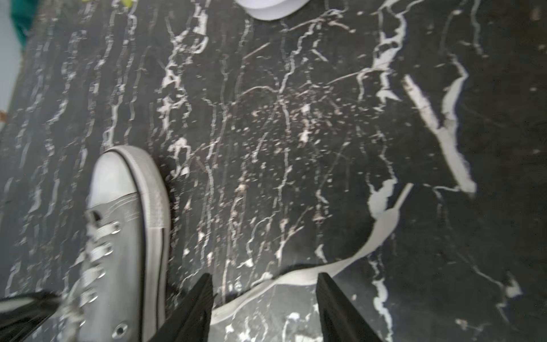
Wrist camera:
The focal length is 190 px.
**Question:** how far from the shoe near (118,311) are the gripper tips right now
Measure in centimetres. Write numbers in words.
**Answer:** fourteen centimetres

